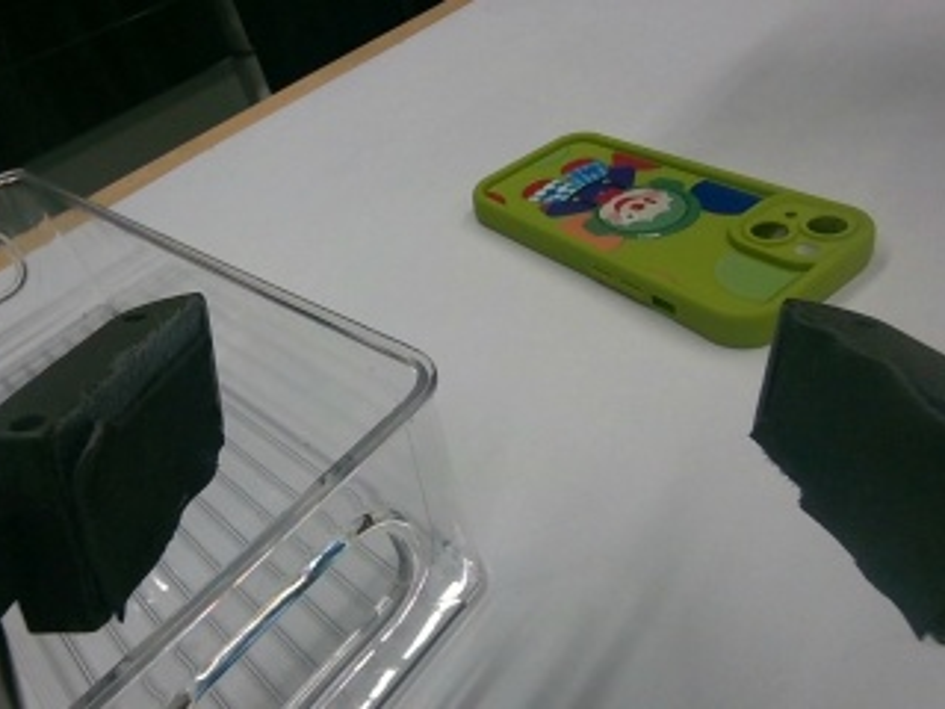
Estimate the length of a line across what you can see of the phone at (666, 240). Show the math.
Physical size ≈ 15.3 cm
Edge pixels: (475, 186), (833, 288)
Size in the image = √((833 − 475)² + (288 − 186)²) = 372 px
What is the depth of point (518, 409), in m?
0.21
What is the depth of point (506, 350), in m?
0.23
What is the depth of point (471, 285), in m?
0.27
